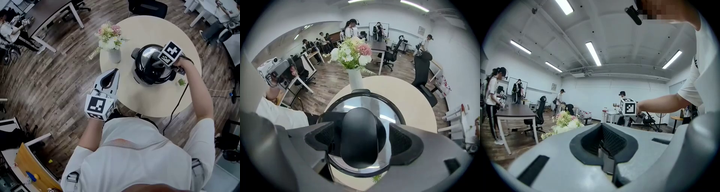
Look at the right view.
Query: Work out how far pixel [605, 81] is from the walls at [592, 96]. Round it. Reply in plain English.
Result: It comes to 4 ft.
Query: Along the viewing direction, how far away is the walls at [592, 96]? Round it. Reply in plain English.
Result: Its depth is about 13 ft.
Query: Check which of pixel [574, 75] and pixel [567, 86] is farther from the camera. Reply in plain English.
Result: Pixel [567, 86] is more distant.
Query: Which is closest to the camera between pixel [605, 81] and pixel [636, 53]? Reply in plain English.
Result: Pixel [636, 53] is closer to the camera.
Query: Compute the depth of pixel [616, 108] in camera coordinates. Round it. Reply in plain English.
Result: That's 11 ft.
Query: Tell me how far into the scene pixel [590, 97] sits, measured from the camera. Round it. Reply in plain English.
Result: Pixel [590, 97] sits about 13 ft away.
